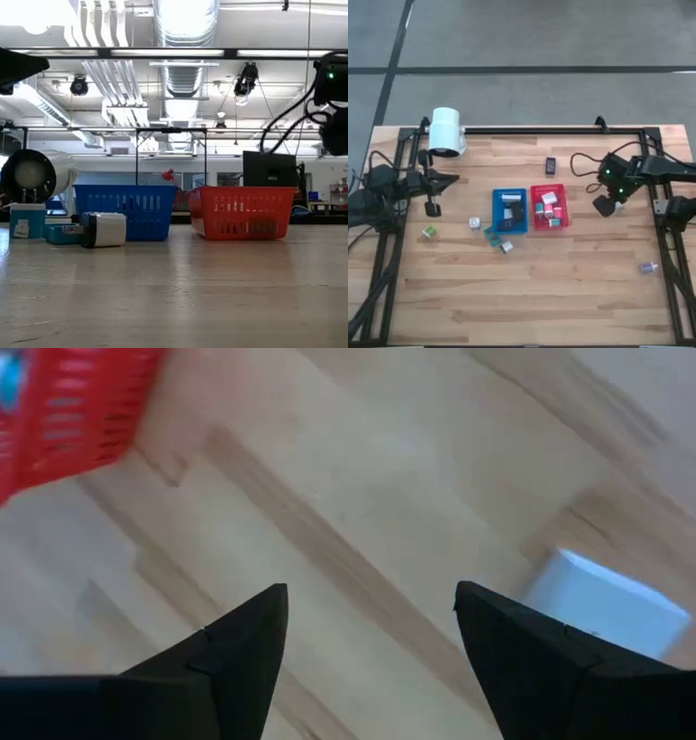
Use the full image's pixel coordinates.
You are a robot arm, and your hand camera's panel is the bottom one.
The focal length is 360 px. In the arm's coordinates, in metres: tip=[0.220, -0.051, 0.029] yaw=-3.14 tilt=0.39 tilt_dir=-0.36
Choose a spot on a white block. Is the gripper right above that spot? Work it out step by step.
White block: pixel (604, 604)
Going straight down, the gripper lands at: (414, 556)
Gap right in the image ≈ 0.074 m
Gap up in the image ≈ -0.011 m
Image right, in the arm's axes = (cos(yaw), sin(yaw)) = (cos(-3.14), sin(-3.14)) = (-1.000, -0.002)
Image up, in the arm's axes = (-sin(yaw), cos(yaw)) = (0.002, -1.000)
Move = gap right * image right + gap up * image up = 0.074 * (-1.000, -0.002) + (-0.011) * (0.002, -1.000) = (-0.074, 0.011) m
Goal = tip + move = (0.220, -0.051) + (-0.074, 0.011) = (0.146, -0.040) m
Distance to move = sqrt((-0.074)^2 + 0.011^2) = 0.075 m
Lined up (within 0.02 m)? 0.075 >= 0.02, so no
